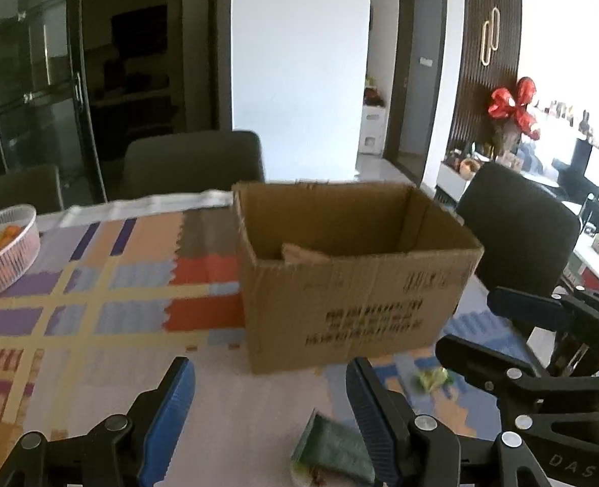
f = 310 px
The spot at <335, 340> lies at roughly 0.292 m from the camera.
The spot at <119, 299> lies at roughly 0.374 m from the camera.
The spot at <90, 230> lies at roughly 0.523 m from the camera.
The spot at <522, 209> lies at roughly 0.663 m from the camera.
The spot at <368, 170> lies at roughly 3.140 m from the camera.
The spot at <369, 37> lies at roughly 3.353 m from the camera.
